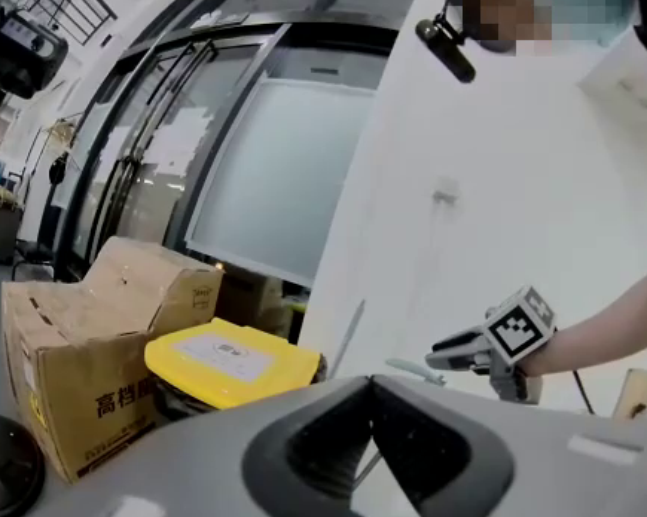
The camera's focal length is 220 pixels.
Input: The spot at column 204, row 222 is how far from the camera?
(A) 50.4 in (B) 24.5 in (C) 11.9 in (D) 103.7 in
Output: A
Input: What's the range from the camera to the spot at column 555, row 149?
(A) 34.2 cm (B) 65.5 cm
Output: B
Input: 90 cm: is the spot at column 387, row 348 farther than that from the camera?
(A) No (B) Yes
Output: A
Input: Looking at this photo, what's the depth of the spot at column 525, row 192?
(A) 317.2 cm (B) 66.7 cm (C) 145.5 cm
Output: B
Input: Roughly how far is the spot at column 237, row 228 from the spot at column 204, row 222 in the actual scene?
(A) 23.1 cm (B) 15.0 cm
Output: A
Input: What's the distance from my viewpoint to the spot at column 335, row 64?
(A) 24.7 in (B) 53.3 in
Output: B
